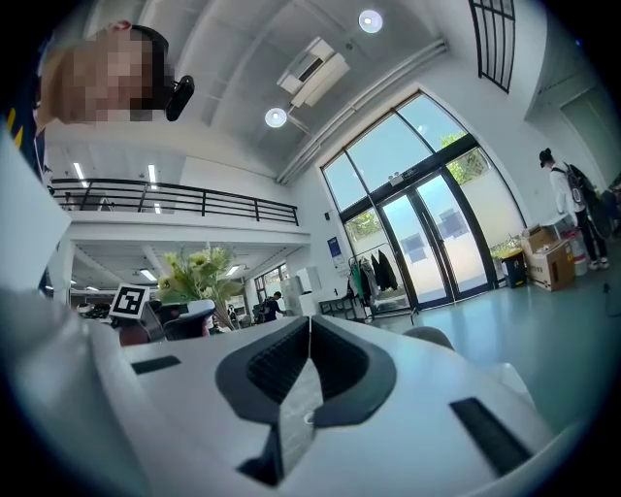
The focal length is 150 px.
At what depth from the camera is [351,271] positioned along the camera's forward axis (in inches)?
121.78

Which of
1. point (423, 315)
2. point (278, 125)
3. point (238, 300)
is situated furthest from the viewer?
point (238, 300)

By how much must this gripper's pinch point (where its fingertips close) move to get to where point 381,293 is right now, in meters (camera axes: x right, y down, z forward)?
(1.605, 1.076, 2.913)

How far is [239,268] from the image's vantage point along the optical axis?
14.491 ft

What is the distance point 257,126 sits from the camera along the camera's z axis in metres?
3.690

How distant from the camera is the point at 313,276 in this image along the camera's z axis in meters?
3.948

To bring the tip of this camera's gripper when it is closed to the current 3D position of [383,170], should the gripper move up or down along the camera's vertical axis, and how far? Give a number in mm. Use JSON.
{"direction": "up", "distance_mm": 1775}

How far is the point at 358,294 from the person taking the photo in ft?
9.237

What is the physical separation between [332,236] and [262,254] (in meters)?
2.538

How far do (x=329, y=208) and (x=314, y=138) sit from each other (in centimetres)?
201.7

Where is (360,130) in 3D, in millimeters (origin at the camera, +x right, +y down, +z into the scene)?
(1344, -3070, 3284)

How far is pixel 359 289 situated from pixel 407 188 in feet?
7.648

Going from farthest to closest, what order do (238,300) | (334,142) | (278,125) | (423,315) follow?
(238,300) → (334,142) → (278,125) → (423,315)

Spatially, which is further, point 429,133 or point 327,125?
point 327,125

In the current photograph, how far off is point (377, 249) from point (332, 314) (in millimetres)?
1927

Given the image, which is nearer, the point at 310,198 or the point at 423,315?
the point at 423,315

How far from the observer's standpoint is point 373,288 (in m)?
2.661

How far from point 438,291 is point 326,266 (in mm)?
2581

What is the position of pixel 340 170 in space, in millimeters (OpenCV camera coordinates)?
(837, -2103, 3906)

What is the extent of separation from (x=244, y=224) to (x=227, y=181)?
5.252ft

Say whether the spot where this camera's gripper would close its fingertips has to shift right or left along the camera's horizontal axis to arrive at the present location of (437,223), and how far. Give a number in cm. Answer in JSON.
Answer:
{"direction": "right", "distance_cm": 243.4}

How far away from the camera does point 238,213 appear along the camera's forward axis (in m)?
3.258

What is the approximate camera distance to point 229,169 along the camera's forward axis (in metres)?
3.655

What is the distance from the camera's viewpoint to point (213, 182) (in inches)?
124.43

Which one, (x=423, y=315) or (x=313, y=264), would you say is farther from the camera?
(x=313, y=264)

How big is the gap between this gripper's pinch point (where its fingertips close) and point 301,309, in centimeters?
412.2

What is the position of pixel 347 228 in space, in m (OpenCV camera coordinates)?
(0.953, -0.388, 3.700)
